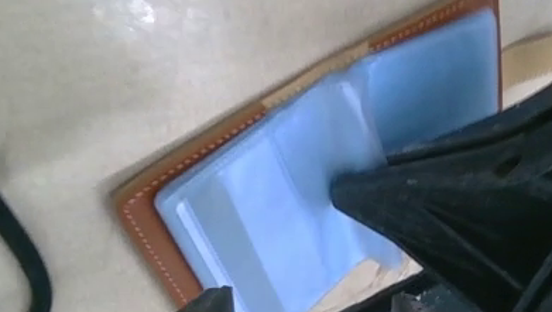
Question: Does pixel (244, 64) lie beyond 30 centimetres of the camera? Reply YES or NO.
Answer: NO

Question: What distance is pixel (547, 93) from the camera at? Give it in centimetres.
Answer: 18 centimetres

Question: depth of pixel (307, 51)
Give it in centimetres.
Answer: 20 centimetres

